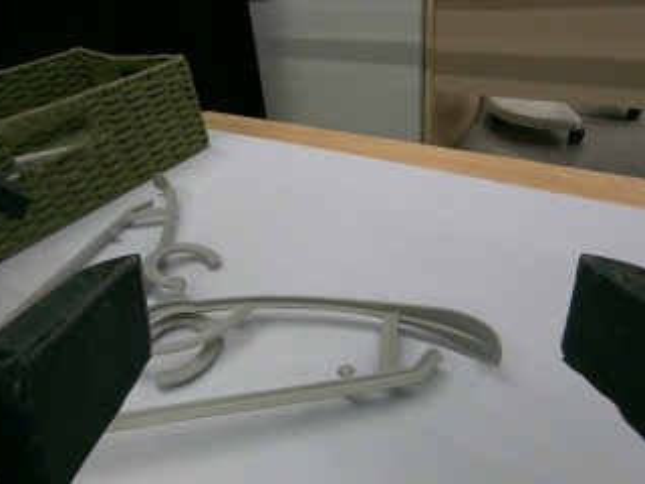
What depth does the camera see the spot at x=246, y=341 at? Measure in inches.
Somewhere near 12.0 inches.
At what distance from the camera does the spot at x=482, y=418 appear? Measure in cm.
About 24.1 centimetres.
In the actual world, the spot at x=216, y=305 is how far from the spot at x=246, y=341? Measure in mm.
Best guess: 37 millimetres.
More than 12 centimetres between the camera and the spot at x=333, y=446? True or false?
True
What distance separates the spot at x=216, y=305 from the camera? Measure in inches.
Roughly 12.6 inches.
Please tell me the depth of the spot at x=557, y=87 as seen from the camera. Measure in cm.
Roughly 131.0 centimetres.
